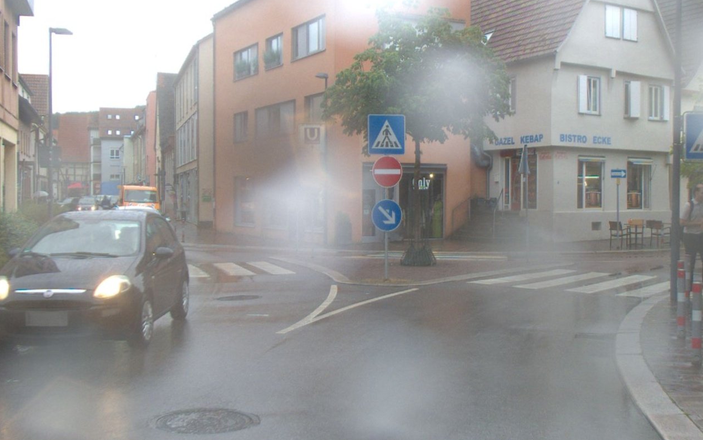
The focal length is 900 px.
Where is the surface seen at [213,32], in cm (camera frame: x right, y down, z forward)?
(-697, -907, 4569)

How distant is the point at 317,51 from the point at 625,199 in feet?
44.1

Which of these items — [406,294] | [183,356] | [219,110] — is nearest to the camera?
[183,356]

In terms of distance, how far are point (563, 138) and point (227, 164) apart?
18.2 metres

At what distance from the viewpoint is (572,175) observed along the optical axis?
33.6 metres

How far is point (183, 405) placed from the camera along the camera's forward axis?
6979mm

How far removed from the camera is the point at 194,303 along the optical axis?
42.6 feet

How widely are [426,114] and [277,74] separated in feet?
61.8

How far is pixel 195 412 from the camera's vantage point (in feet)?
22.6

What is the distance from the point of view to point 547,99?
3290 centimetres

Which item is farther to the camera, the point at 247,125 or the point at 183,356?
the point at 247,125

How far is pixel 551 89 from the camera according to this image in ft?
107

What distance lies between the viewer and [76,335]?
9.62m

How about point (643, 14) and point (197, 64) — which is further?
point (197, 64)

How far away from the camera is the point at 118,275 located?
32.0ft

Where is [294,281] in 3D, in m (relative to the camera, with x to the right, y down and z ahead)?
(-1.10, 1.13, 17.53)

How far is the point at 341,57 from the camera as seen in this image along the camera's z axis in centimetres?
3332

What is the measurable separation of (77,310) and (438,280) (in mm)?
9024

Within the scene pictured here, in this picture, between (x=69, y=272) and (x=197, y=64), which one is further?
(x=197, y=64)

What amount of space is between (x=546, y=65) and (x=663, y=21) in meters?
12.2

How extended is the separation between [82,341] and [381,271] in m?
10.6

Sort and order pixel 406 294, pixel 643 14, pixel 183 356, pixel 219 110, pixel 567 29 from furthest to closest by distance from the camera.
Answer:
pixel 219 110 > pixel 643 14 > pixel 567 29 > pixel 406 294 > pixel 183 356

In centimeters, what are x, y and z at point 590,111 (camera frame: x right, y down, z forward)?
(910, -395, 3382)
